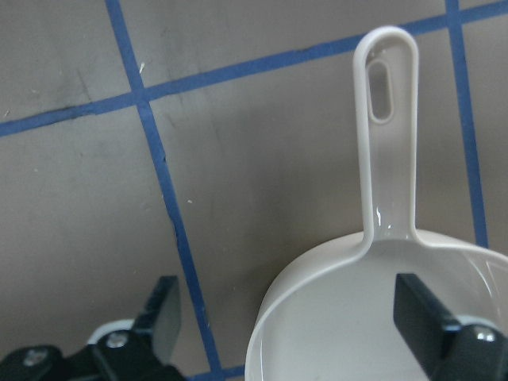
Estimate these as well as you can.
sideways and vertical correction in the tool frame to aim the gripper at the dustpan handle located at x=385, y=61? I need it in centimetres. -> 7.8 right, 10.7 up
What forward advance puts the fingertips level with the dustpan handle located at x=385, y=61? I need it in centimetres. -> 14.3
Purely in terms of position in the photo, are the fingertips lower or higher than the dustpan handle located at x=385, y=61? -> lower
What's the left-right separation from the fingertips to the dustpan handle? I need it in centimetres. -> 7.8 right
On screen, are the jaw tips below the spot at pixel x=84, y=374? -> no
